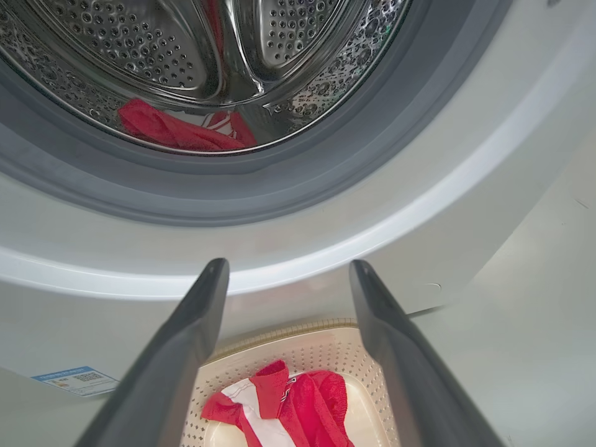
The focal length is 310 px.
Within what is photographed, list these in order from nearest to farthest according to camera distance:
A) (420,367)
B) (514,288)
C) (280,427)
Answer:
(420,367) < (280,427) < (514,288)

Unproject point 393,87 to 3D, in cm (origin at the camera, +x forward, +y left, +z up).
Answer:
(21.2, -6.6, 9.5)

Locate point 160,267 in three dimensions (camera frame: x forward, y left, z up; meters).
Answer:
(0.261, 0.117, -0.037)

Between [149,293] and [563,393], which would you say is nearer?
[149,293]

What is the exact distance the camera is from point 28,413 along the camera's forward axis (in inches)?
14.86

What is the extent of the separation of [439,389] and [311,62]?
19.90 inches

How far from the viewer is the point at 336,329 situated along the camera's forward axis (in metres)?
0.36

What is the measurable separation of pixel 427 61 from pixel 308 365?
0.34 metres

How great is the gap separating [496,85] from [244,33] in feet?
1.20

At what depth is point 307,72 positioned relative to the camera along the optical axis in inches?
19.08

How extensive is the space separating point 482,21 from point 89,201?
0.860 ft

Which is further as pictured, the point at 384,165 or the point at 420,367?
the point at 384,165

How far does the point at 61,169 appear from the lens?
0.18 m

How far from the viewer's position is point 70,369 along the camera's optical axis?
0.35 m

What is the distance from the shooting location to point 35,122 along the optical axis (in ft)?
0.57

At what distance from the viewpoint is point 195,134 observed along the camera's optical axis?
0.26 m

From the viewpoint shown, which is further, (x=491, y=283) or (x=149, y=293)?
(x=491, y=283)

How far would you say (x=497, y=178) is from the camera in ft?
0.88

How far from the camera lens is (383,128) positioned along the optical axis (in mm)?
212

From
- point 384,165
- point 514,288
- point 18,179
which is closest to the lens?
point 18,179

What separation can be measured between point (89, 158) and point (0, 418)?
416 mm

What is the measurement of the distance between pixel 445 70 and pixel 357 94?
6.9 centimetres

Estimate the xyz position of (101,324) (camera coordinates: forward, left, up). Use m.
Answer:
(0.288, 0.186, -0.096)
